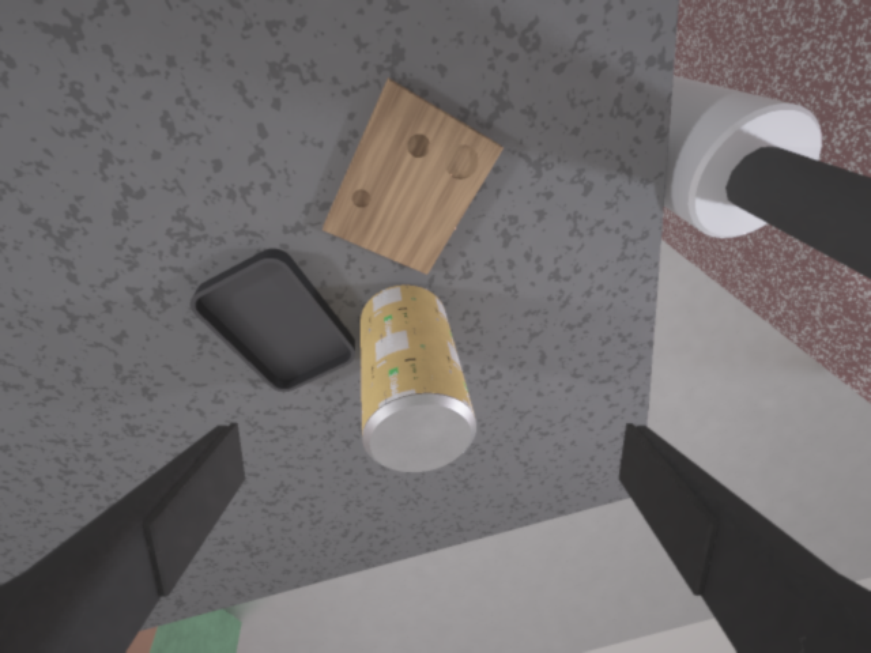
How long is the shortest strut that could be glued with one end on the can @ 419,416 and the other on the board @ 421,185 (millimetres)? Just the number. 13
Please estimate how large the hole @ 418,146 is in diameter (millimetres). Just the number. 14
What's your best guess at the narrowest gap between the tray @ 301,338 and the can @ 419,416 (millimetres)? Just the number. 10
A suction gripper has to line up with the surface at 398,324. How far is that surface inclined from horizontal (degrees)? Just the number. 90
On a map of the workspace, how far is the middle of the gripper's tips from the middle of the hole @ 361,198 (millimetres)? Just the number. 18
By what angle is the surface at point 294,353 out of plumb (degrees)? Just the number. 90
